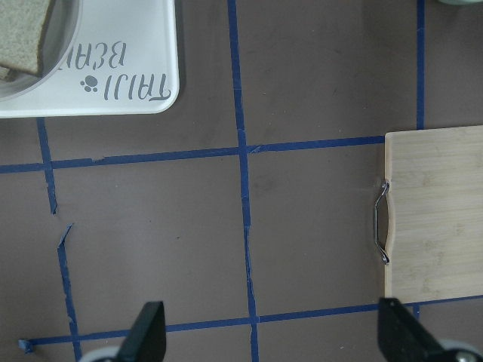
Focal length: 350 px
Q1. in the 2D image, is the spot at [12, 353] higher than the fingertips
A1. No

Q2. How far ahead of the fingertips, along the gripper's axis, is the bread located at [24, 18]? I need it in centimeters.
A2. 22.8 cm

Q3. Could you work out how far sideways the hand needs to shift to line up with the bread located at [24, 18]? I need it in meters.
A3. Left by 0.242 m

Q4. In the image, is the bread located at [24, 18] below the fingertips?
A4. No

